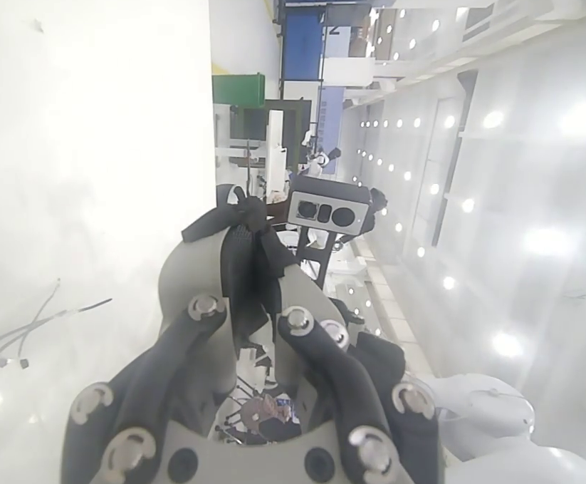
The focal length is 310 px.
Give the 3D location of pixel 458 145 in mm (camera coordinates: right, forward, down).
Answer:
(2642, 5526, -1595)

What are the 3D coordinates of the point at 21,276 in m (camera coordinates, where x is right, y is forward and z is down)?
(-0.210, 0.222, 0.026)

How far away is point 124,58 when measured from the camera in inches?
13.35

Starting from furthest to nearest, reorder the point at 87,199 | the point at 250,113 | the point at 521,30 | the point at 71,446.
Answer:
the point at 521,30, the point at 250,113, the point at 87,199, the point at 71,446

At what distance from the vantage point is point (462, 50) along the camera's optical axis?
5040 mm

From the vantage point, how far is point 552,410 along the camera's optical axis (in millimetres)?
4126

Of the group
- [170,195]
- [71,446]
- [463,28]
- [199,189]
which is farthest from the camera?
[463,28]

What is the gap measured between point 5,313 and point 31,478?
151 millimetres

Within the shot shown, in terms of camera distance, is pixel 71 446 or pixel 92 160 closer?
pixel 71 446

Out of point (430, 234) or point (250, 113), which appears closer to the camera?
point (250, 113)

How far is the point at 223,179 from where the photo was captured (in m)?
2.987

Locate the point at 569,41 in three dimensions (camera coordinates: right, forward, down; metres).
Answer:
(3.112, 3.991, -2.298)

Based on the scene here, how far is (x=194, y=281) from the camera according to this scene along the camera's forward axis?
0.103m

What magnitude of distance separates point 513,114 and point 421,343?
3749 mm

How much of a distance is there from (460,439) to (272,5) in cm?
588.6

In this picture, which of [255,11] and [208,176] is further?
[255,11]

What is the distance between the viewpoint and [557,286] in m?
4.075

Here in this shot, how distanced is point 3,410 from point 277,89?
620.6 centimetres

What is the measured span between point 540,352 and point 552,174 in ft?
7.034

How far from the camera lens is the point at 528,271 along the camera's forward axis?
4384mm

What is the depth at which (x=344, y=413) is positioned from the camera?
0.221ft

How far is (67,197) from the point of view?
267 millimetres

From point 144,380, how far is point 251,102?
2.433 metres
